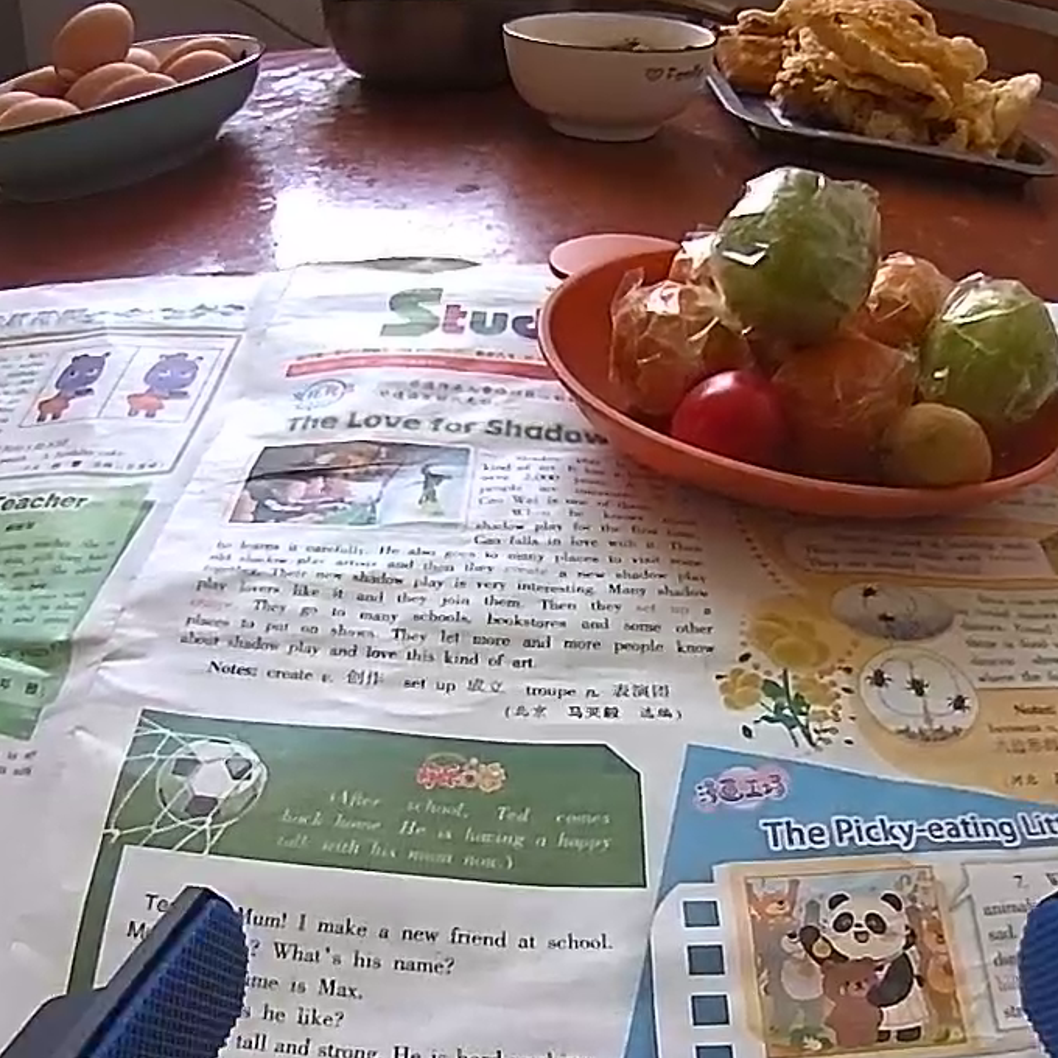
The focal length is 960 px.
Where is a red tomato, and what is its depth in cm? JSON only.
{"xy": [736, 419], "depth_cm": 23.2}
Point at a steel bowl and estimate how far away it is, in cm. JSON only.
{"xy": [408, 17], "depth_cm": 45.9}
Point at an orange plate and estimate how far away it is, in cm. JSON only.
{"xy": [581, 307], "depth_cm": 27.2}
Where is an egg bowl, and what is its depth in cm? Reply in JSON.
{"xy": [140, 137], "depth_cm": 37.5}
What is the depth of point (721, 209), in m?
0.401
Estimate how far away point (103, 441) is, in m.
0.250
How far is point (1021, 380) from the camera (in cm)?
24.2
